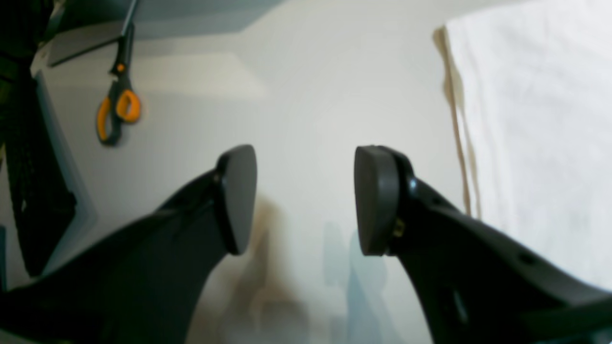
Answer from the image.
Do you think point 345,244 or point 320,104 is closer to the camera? Point 345,244.
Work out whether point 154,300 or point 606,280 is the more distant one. Point 606,280.
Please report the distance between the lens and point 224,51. 32.9 cm.
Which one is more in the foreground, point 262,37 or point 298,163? Point 298,163.
